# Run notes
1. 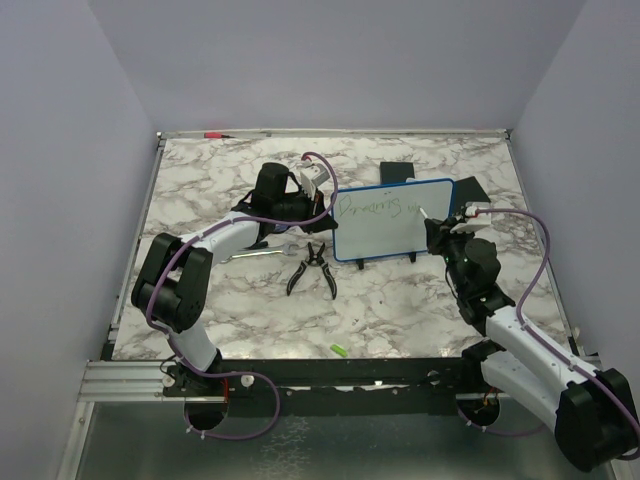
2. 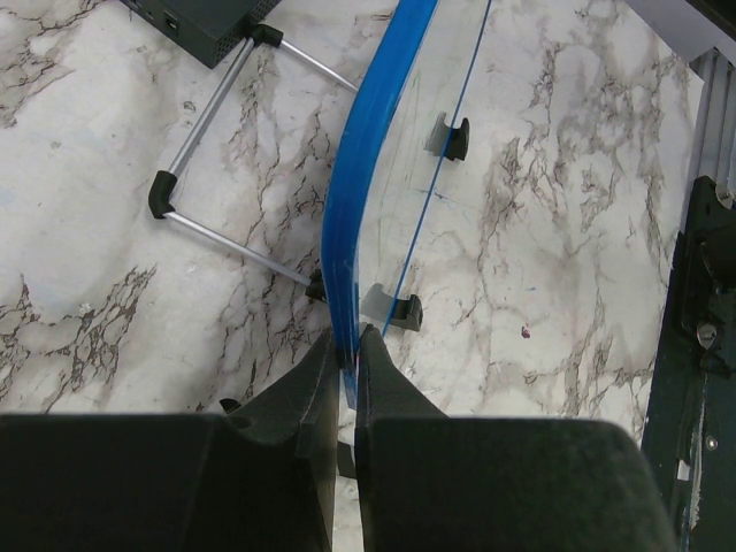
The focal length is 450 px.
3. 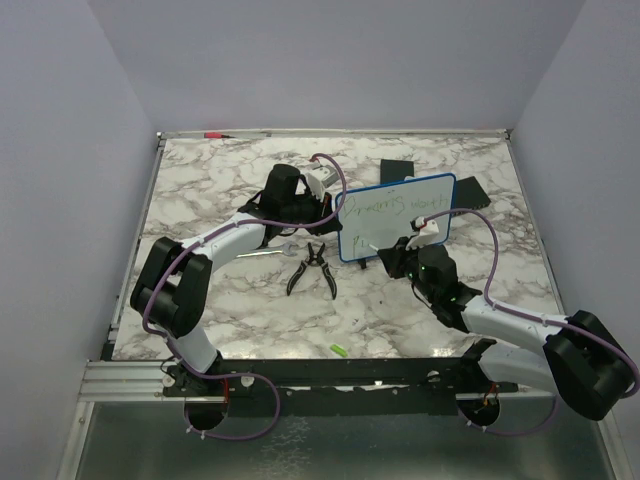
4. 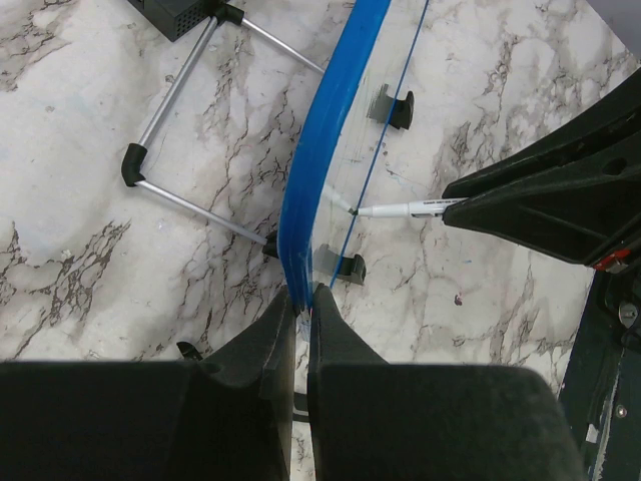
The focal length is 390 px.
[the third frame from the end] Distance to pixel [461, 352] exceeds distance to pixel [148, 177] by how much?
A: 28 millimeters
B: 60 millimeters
B
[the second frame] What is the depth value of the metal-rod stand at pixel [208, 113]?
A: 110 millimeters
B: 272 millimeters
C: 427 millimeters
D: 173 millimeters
B
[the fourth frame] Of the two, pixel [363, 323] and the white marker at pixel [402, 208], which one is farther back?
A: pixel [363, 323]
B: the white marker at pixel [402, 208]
A
